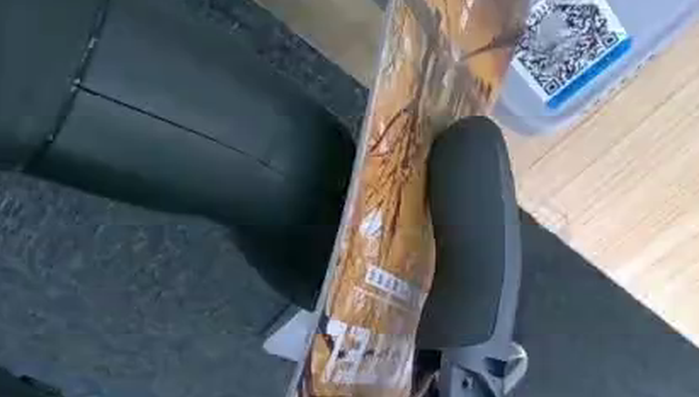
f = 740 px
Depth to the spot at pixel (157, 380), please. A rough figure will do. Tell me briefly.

About 1.4m.

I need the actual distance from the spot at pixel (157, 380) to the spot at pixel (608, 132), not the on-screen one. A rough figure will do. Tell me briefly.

Looks like 1.3m.

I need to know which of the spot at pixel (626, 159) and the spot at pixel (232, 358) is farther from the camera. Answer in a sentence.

The spot at pixel (232, 358) is farther.

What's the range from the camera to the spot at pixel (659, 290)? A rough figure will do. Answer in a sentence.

I'd say 0.3m.

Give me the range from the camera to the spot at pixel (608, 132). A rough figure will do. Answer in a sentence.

I'd say 0.2m.

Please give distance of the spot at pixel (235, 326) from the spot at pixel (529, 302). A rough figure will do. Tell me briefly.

Roughly 0.6m.

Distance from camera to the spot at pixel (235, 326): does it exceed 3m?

no

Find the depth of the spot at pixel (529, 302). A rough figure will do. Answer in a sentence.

I'd say 1.5m.

